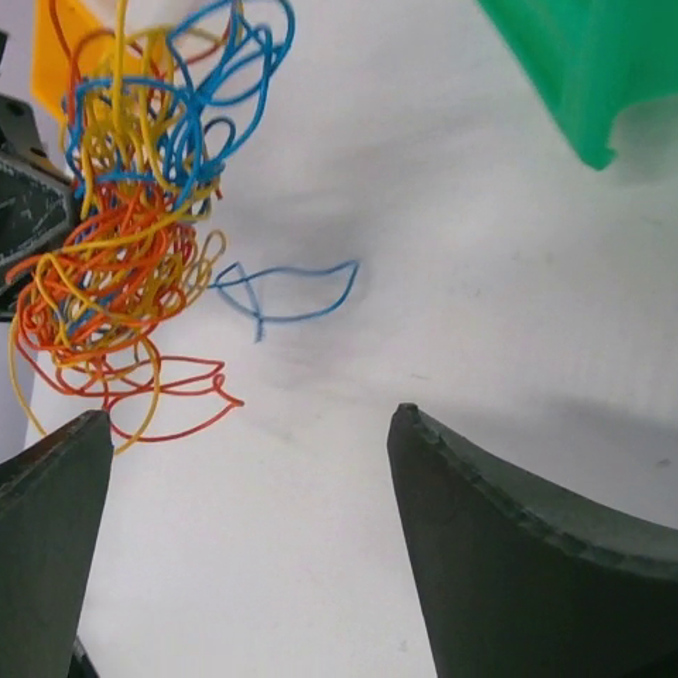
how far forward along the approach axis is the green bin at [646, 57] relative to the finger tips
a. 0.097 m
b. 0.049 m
b. 0.049 m
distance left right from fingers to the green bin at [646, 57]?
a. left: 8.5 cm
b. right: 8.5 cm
b. right: 8.5 cm
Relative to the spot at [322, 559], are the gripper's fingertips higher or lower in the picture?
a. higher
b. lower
a. higher
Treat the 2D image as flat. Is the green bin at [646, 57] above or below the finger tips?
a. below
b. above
b. above
